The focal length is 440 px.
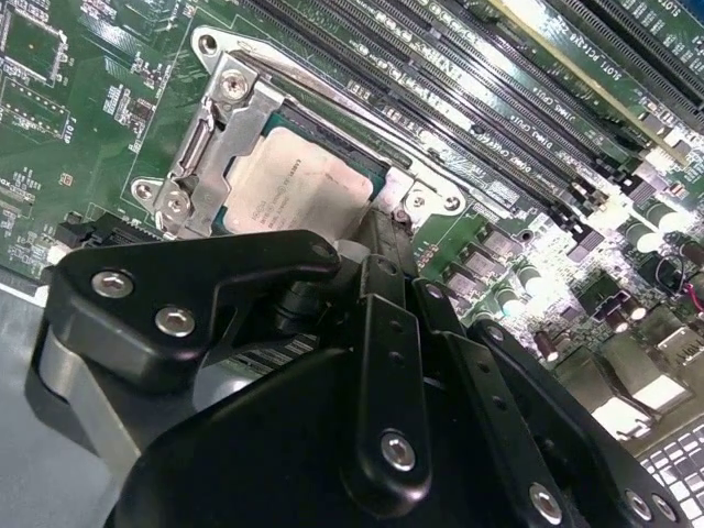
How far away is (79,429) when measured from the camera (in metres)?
0.078

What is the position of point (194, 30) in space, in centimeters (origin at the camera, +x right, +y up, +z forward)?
(-4.7, 7.0, 13.0)

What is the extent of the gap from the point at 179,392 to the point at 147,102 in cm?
10.7

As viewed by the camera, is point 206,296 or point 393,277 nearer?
point 206,296

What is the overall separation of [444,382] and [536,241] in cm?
9.2

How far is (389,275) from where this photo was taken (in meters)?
0.123

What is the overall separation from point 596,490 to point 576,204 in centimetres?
9.5

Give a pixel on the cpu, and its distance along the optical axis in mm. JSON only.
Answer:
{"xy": [298, 182], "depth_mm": 146}

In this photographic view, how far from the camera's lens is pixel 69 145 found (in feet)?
0.488

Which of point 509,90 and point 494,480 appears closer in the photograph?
point 494,480

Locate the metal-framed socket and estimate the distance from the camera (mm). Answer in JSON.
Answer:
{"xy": [226, 122], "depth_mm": 141}

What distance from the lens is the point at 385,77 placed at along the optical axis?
0.441ft

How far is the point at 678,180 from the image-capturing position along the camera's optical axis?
6.01 inches

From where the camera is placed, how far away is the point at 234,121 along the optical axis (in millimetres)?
137

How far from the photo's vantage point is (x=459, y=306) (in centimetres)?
18.1

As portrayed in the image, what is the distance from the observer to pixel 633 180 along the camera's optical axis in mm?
135

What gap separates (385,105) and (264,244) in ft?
0.213

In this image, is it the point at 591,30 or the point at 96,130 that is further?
the point at 96,130

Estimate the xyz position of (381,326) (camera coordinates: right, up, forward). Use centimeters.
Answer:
(0.7, -1.4, 9.3)
